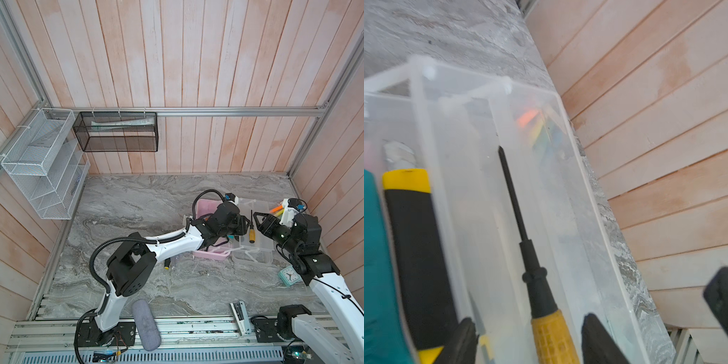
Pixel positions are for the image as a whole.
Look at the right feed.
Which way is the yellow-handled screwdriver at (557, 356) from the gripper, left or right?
right

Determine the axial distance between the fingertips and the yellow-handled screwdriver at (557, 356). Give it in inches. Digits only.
0.6

